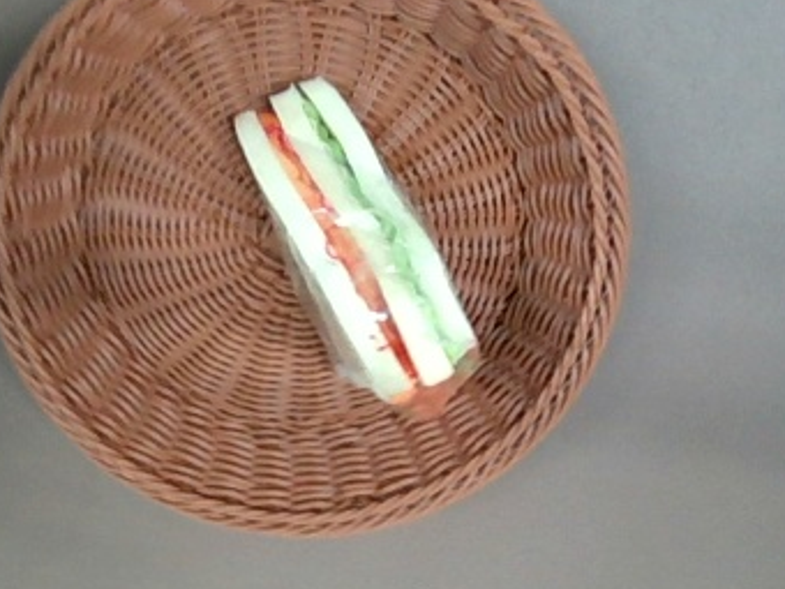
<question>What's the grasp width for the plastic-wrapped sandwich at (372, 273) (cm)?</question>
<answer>approx. 5.4 cm</answer>
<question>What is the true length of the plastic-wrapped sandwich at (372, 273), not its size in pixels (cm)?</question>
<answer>approx. 15.6 cm</answer>
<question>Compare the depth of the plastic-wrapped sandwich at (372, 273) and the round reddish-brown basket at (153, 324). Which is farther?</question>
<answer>the round reddish-brown basket</answer>
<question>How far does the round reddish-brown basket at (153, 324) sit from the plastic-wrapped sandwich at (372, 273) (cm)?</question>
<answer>approx. 15.0 cm</answer>
